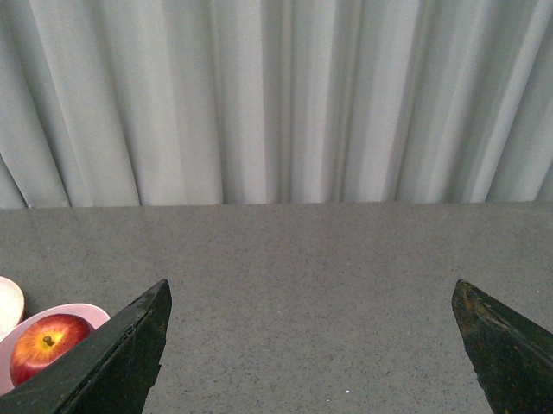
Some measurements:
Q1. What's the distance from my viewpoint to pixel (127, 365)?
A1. It's about 7.5 centimeters away.

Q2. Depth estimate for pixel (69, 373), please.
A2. It's roughly 6.4 centimeters from the lens.

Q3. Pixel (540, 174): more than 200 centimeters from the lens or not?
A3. Nope

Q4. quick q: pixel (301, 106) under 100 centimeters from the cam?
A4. Yep

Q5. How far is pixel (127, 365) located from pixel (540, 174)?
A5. That's roughly 88.0 centimeters.

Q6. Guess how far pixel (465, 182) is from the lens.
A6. The camera is 75.2 centimeters from pixel (465, 182).

